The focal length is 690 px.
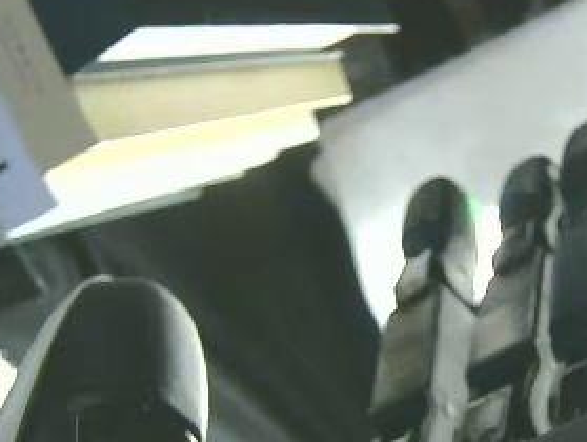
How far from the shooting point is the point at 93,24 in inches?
10.19

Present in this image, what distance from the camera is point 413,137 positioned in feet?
3.021

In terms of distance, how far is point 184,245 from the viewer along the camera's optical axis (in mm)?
1151

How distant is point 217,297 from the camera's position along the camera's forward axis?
114.7 centimetres

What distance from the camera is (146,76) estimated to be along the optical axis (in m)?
0.291

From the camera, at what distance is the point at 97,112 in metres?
0.270

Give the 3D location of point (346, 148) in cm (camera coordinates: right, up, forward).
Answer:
(7.4, 9.9, 99.0)

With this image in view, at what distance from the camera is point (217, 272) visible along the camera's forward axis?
116.0 cm

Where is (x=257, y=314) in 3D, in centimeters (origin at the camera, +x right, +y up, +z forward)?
(-5.9, -15.4, 116.9)

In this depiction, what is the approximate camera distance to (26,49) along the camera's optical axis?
0.894ft

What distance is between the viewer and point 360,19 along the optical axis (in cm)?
34.8
